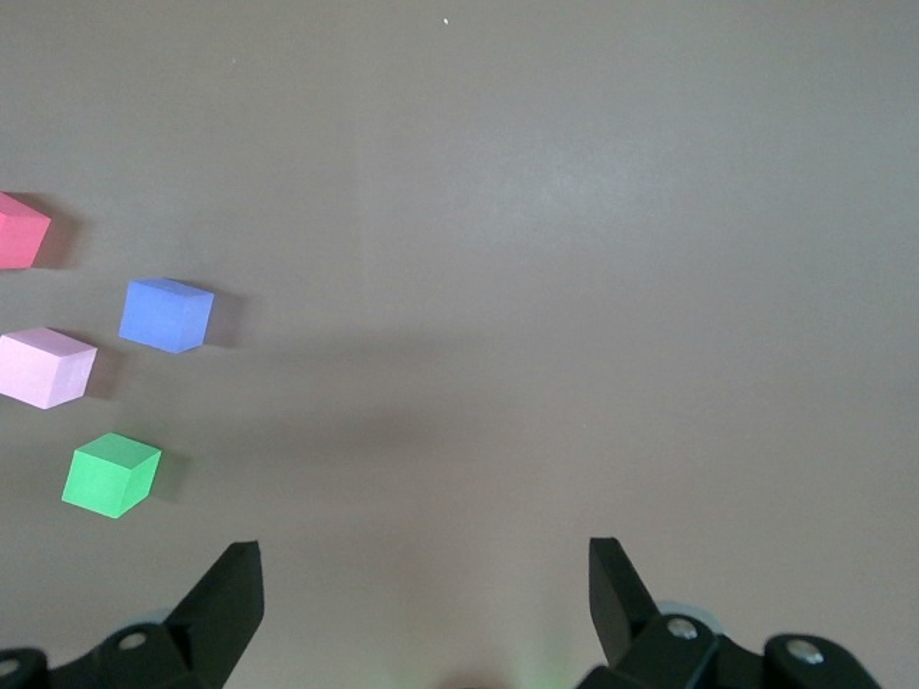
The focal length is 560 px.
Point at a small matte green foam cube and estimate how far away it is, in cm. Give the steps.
Position in the image: (112, 470)
Edges: (72, 462), (150, 487)
Size in the image = √((150 - 72)² + (487 - 462)²) = 82 px
True size ≈ 8.3 cm
Depth = focal length · true size / size in the image = 560 · 8.3 / 82 = 56.7 cm
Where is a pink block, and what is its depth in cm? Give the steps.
Position in the image: (46, 365)
Edges: (29, 404), (53, 332)
Size in the image = √((53 - 29)² + (404 - 332)²) = 76 px
True size ≈ 8.1 cm
Depth = focal length · true size / size in the image = 560 · 8.1 / 76 = 59.7 cm
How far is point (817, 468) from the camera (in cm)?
63.4
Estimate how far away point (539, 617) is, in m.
0.67
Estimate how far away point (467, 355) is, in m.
0.62
